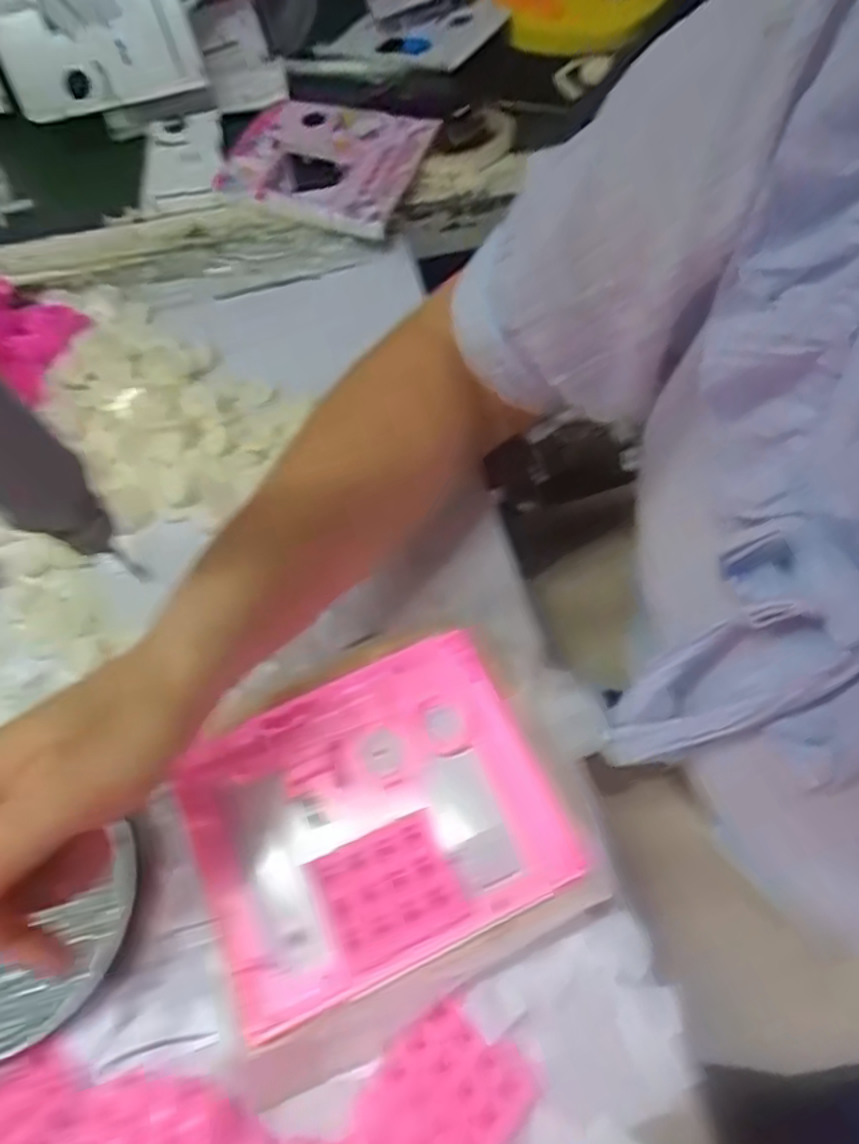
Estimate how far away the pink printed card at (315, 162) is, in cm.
58.4
